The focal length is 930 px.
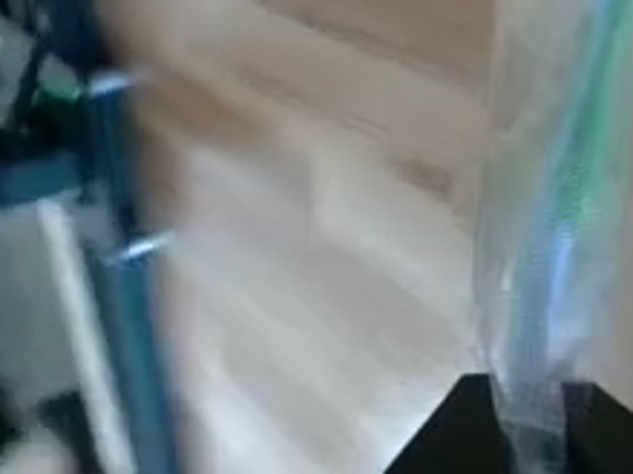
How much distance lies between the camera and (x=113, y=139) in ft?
1.824

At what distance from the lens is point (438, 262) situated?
0.339m

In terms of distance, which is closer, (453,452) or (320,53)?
(453,452)

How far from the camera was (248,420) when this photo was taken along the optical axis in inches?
22.22

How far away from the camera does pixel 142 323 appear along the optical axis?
2.106ft

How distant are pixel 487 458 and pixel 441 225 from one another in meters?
0.254

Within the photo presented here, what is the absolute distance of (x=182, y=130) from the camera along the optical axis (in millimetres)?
493

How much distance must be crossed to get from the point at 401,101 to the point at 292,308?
0.164 metres

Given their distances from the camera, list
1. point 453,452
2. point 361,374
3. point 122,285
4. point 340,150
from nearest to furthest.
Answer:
point 453,452, point 340,150, point 361,374, point 122,285

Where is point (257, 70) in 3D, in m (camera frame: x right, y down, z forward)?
(-0.023, -0.070, 0.402)

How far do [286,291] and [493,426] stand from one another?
0.375 m

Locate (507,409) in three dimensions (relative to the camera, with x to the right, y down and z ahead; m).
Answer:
(0.019, 0.017, 0.090)

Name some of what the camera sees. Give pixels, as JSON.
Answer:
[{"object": "wrapped green toothbrush", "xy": [591, 113]}]

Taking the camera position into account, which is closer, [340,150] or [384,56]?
[384,56]

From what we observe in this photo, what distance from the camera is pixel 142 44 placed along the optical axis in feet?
1.625

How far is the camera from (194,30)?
437mm

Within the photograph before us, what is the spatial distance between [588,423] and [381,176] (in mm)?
268

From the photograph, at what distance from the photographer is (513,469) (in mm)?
77
